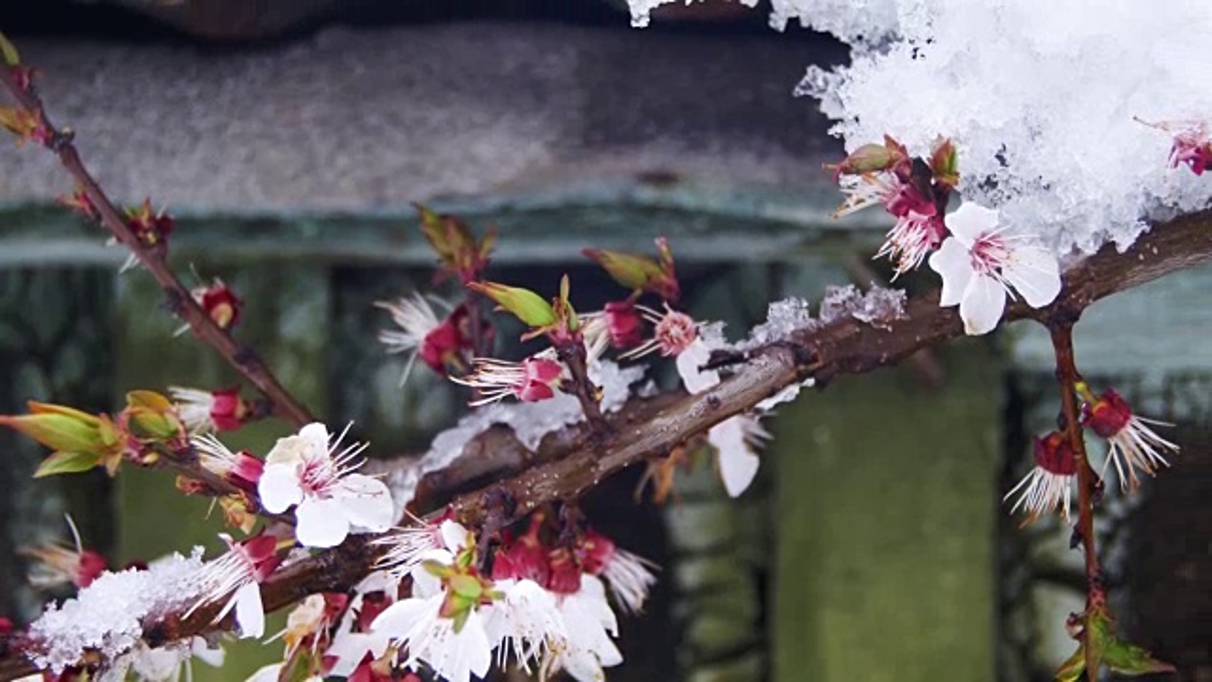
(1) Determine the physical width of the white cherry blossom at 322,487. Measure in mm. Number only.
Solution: 25
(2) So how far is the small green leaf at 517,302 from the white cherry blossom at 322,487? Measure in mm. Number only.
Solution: 49
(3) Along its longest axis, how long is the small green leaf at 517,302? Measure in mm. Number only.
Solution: 16
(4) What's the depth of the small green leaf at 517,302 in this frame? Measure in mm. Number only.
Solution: 339
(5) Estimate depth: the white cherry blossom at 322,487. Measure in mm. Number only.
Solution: 341
